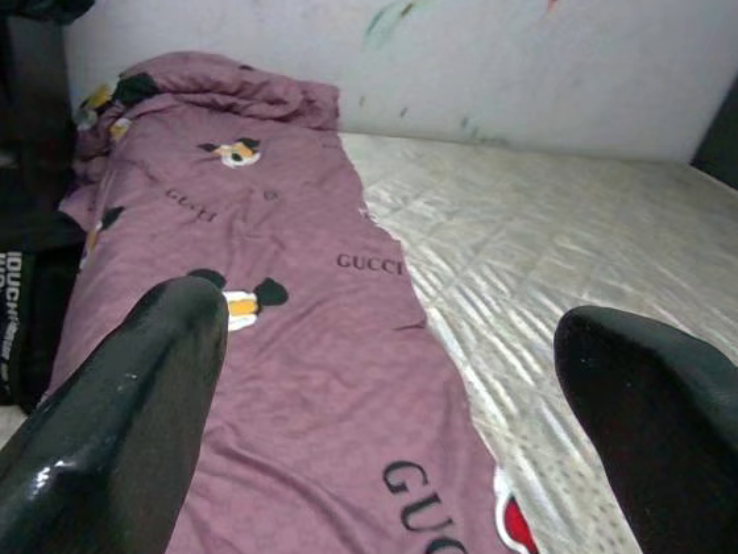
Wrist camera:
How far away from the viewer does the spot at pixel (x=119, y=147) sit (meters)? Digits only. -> 1.053
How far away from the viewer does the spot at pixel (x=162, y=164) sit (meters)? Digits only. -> 0.944
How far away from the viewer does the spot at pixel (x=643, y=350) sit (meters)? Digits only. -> 0.078
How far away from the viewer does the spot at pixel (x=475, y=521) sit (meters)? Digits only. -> 0.475
